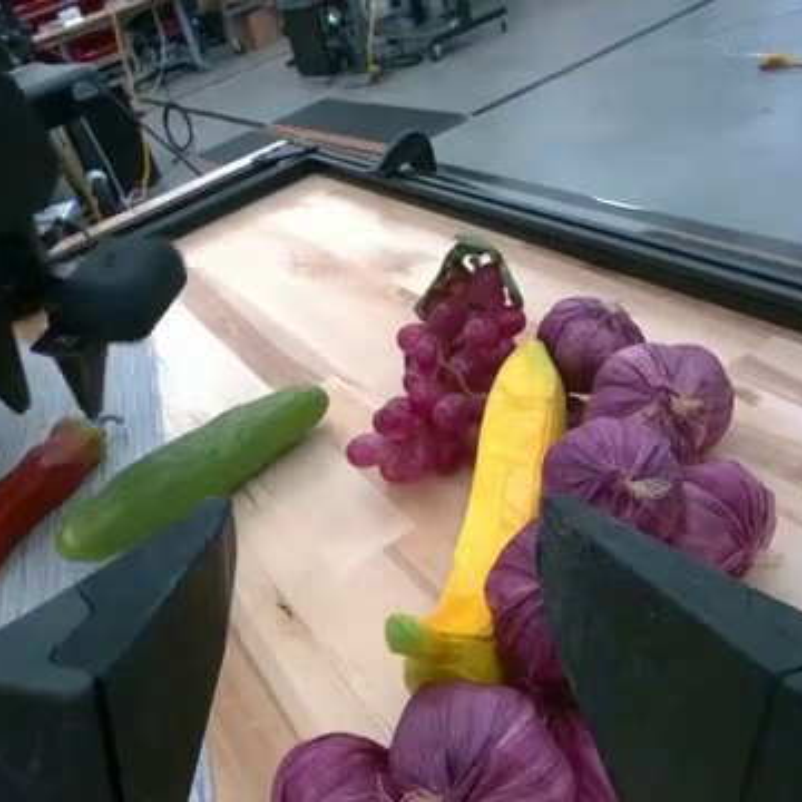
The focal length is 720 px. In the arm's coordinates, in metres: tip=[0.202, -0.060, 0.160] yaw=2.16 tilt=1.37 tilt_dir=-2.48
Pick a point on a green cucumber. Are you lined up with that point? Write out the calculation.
Green cucumber: pixel (190, 468)
Where the gripper would land, going straight down: below the image
Error right in the image ~ -0.126 m
Error up in the image ~ 0.220 m
Image right, in the arm's axes = (cos(yaw), sin(yaw)) = (cos(2.16), sin(2.16)) = (-0.556, 0.831)
Image up, in the arm's axes = (-sin(yaw), cos(yaw)) = (-0.831, -0.556)
Move = error right * image right + error up * image up = -0.126 * (-0.556, 0.831) + 0.220 * (-0.831, -0.556) = (-0.113, -0.227) m
Target = tip + move = (0.202, -0.060) + (-0.113, -0.227) = (0.089, -0.287) m
Length of the move = sqrt((-0.113)**2 + (-0.227)**2) = 0.254 m
Lined up (within 0.02 m)? 0.254 >= 0.02, so no
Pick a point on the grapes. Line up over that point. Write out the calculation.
Grapes: pixel (442, 368)
Where the gripper would land, going straight down: below the image
Error right in the image ~ 0.014 m
Error up in the image ~ 0.234 m
Image right, in the arm's axes = (cos(yaw), sin(yaw)) = (cos(2.16), sin(2.16)) = (-0.556, 0.831)
Image up, in the arm's axes = (-sin(yaw), cos(yaw)) = (-0.831, -0.556)
Move = error right * image right + error up * image up = 0.014 * (-0.556, 0.831) + 0.234 * (-0.831, -0.556) = (-0.202, -0.118) m
Target = tip + move = (0.202, -0.060) + (-0.202, -0.118) = (0.000, -0.178) m
Length of the move = sqrt((-0.202)**2 + (-0.118)**2) = 0.234 m
Already lined up (within 0.02 m)? 0.234 >= 0.02, so no
